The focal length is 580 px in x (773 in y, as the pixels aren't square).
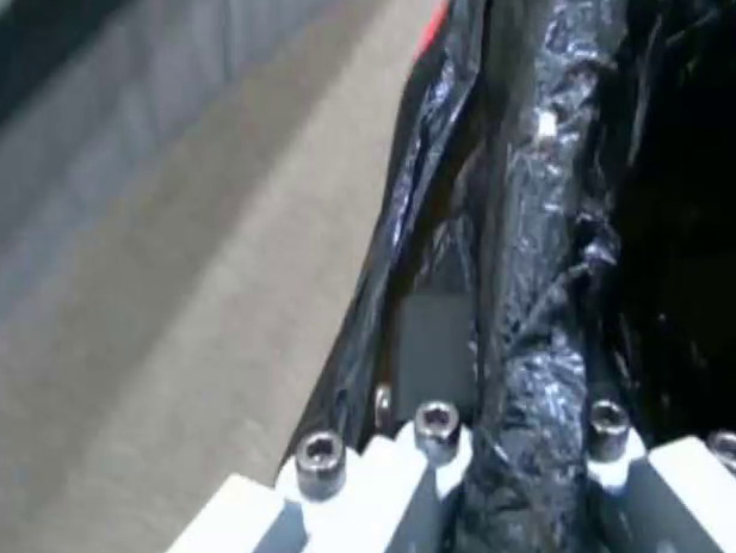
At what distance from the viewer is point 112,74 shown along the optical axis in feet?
1.735

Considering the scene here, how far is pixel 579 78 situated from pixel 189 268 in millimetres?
498

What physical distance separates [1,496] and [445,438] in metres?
0.474

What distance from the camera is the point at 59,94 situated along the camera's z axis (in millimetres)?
486

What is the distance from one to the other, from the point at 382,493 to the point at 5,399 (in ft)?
1.653

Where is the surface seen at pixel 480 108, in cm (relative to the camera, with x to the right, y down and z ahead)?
(2.9, -3.2, 14.6)

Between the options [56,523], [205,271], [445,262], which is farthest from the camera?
[205,271]

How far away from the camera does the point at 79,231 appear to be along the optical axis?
57.5 cm

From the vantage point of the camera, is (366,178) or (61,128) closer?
(61,128)

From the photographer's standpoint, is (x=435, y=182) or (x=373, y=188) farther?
(x=373, y=188)

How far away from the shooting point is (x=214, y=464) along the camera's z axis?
1.591 ft

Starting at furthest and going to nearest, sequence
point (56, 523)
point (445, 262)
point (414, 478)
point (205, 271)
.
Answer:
point (205, 271), point (56, 523), point (445, 262), point (414, 478)

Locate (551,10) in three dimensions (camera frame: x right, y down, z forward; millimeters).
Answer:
(41, -44, 125)

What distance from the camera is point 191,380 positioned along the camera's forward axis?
1.698 feet

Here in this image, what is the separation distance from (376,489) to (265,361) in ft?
1.492

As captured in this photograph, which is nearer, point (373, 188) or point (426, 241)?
point (426, 241)

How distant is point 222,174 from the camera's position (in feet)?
2.058

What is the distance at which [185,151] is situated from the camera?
63.9 centimetres

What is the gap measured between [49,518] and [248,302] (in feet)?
0.654

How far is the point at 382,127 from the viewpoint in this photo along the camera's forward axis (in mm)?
669

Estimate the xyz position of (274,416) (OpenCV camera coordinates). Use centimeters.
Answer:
(-7.7, 8.9, 50.6)

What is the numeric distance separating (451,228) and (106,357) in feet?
1.501

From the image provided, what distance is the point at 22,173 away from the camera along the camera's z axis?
49.5cm
